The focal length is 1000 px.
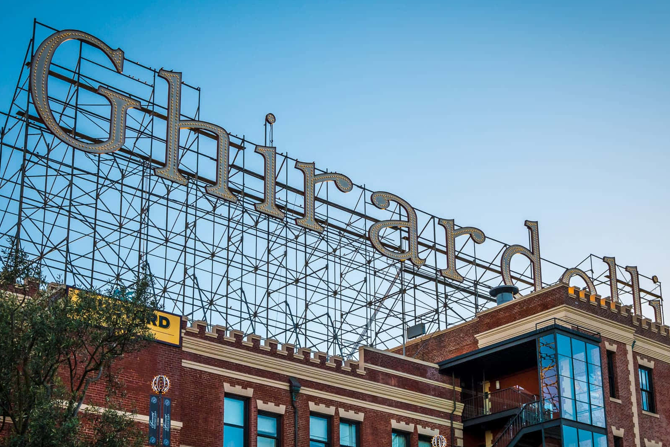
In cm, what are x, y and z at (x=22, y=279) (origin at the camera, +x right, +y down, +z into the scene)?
(-827, 148, 2652)

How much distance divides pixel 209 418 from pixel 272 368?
3.51 m

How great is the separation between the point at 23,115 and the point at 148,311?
16771 mm

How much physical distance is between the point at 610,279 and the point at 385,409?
68.6ft

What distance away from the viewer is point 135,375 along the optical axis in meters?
31.6

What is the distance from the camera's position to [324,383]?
125 ft

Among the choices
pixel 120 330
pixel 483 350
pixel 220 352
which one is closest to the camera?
pixel 120 330

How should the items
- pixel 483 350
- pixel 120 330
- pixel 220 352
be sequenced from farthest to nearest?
pixel 483 350
pixel 220 352
pixel 120 330

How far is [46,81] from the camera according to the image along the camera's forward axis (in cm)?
3859

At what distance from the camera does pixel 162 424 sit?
31660mm

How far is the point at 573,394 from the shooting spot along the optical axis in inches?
1540

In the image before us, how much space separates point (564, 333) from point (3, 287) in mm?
22368

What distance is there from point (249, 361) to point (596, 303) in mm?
15821

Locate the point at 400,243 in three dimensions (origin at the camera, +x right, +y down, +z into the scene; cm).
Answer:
(347, 104, 5261)

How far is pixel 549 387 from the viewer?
3929cm

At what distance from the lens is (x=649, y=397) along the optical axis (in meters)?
43.9

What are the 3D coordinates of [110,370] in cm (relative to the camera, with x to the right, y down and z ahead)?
(-657, 432, 2930)

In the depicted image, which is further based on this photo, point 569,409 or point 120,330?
point 569,409

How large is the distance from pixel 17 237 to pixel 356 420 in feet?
47.3

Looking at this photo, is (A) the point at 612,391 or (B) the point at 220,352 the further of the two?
(A) the point at 612,391

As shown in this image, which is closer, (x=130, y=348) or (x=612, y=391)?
(x=130, y=348)

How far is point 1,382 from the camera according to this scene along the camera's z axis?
24.1m

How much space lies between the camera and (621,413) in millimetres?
41365
